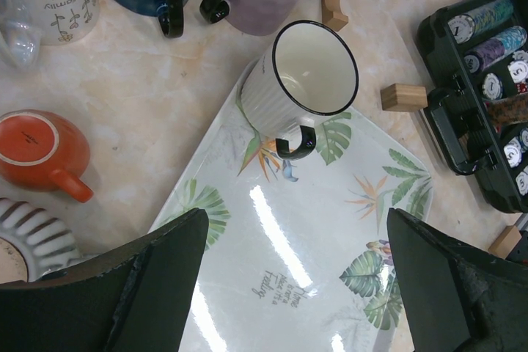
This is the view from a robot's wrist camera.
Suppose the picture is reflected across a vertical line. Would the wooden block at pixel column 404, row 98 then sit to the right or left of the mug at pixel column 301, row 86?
Left
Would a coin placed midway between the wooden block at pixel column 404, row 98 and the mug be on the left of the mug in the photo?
No
